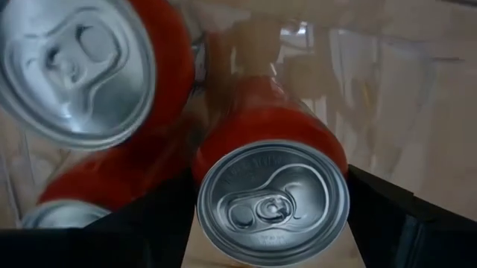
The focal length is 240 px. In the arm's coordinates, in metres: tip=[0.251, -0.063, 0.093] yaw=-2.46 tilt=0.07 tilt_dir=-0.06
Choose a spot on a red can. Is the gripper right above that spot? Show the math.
Red can: at (272, 190)
Spot straight below the gripper: (262, 178)
Error right in the image ≈ 0.002 m
Error up in the image ≈ 0.009 m (measured in the arm's xy plane; from this camera angle, the point appears below the landing spot)
Image right, in the arm's axes = (cos(yaw), sin(yaw)) = (cos(-2.46), sin(-2.46)) = (-0.777, -0.630)
Image up, in the arm's axes = (-sin(yaw), cos(yaw)) = (0.630, -0.777)
Move = error right * image right + error up * image up = 0.002 * (-0.777, -0.630) + 0.009 * (0.630, -0.777) = (0.004, -0.008) m
New position = tip + move = (0.251, -0.063) + (0.004, -0.008) = (0.255, -0.071) m
Length of the move = sqrt(0.004^2 + (-0.008)^2) = 0.009 m
Lined up (within 0.02 m)? 0.009 < 0.02, so yes
